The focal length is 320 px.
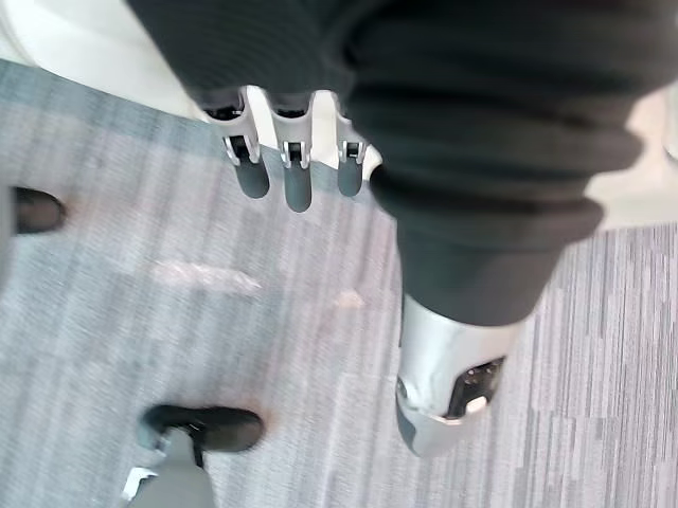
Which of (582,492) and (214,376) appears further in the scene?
(582,492)

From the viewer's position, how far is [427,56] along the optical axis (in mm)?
45

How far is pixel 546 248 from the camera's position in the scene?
6.0cm

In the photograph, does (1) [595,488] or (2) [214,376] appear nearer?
(2) [214,376]

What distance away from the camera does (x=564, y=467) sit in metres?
0.869

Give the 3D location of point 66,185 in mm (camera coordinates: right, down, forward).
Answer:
(-416, -116, 475)

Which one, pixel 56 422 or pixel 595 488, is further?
pixel 595 488

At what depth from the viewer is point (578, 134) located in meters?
0.065

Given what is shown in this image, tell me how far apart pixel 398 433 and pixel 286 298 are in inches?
14.61

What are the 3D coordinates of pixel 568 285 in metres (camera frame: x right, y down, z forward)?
(0.635, 0.061, 0.907)

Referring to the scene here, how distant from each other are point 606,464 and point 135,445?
4.093 ft

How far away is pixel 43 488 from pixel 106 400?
0.139 m

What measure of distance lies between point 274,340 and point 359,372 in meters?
0.184

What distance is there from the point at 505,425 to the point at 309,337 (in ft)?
1.856

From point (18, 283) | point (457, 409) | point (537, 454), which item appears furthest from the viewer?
point (537, 454)

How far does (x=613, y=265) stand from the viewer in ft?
3.303

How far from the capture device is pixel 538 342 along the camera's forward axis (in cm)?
84.7

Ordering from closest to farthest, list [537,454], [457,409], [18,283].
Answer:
[457,409]
[18,283]
[537,454]

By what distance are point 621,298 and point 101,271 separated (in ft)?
4.487

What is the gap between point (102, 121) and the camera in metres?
0.495

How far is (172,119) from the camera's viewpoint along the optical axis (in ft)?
1.741

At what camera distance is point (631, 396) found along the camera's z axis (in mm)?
1021

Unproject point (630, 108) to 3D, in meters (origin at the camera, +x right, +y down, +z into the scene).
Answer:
(0.060, -0.033, 0.066)
